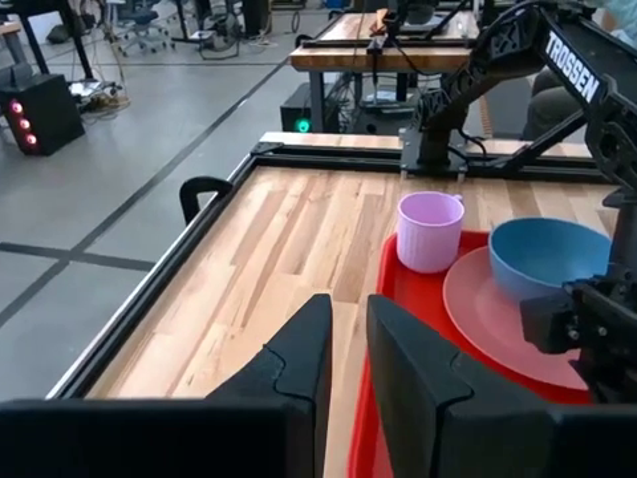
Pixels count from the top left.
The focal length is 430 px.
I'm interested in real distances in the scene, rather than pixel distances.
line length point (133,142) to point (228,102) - 1.05 m
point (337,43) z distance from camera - 1.87 m
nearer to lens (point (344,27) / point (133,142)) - point (344,27)
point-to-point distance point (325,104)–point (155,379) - 1.79 m
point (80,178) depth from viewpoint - 2.92 m
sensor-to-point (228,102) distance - 4.07 m
